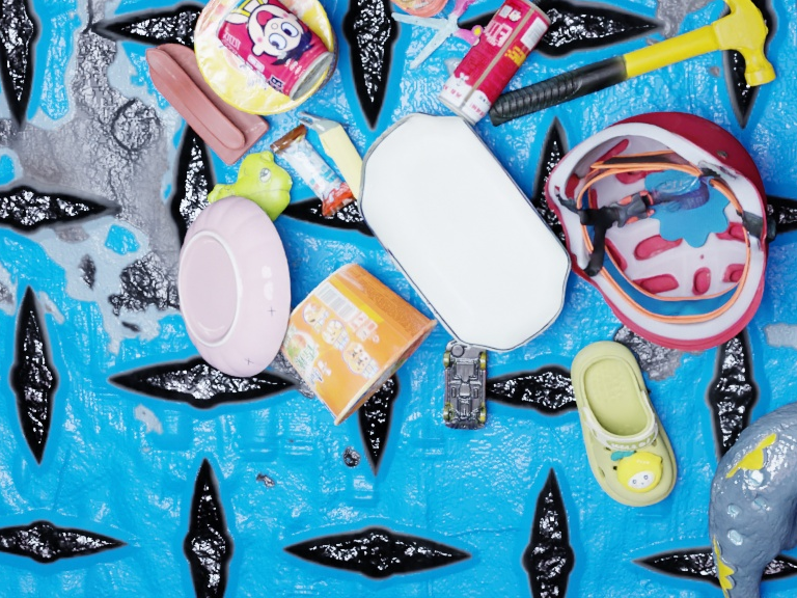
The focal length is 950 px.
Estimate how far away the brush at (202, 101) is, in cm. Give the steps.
Edge pixels: (149, 48), (249, 148)
Real size parallel to the image plane ≈ 15.1 cm
Apparent size = √((249 - 149)² + (148 - 48)²) = 141 px
Depth = focal length · real size / apparent size = 950 · 15.1 / 141 = 101.7 cm
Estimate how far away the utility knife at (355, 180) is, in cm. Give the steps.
Edge pixels: (309, 115), (391, 249)
Real size parallel to the image plane ≈ 17.1 cm
Apparent size = √((391 - 309)² + (249 - 115)²) = 157 px
Depth = focal length · real size / apparent size = 950 · 17.1 / 157 = 103.5 cm
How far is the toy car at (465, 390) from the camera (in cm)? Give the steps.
Edge pixels: (465, 344), (463, 429)
Real size parallel to the image plane ≈ 9.4 cm
Apparent size = √((465 - 463)² + (429 - 344)²) = 85 px
Depth = focal length · real size / apparent size = 950 · 9.4 / 85 = 105.1 cm
